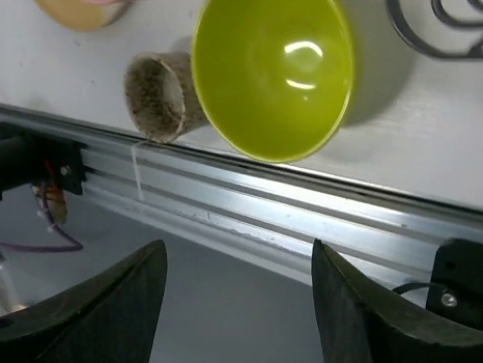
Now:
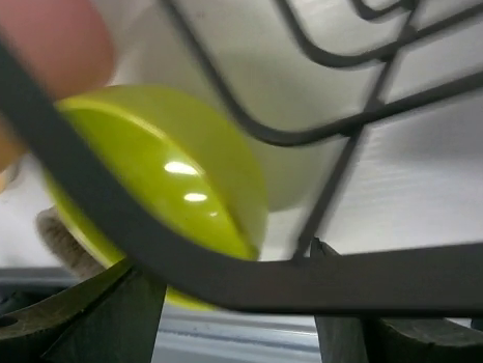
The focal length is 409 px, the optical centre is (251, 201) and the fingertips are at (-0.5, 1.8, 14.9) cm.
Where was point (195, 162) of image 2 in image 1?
[346, 45]
